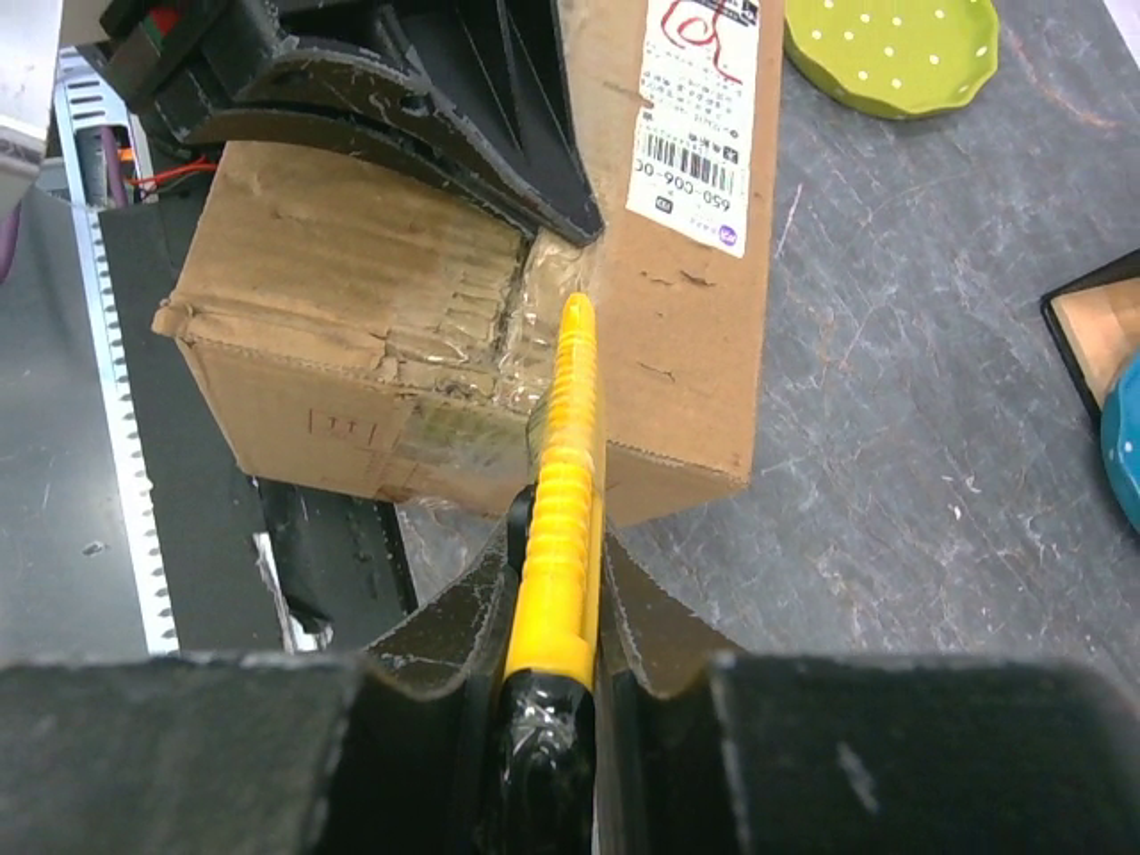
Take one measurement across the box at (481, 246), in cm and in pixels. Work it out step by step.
True size: about 19.0 cm
Opposite edges: (199, 228), (766, 266)
Apparent size = sqrt((766 - 199)^2 + (266 - 228)^2) = 568 px
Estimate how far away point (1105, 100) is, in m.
0.592
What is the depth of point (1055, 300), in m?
0.510
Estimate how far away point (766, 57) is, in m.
0.287
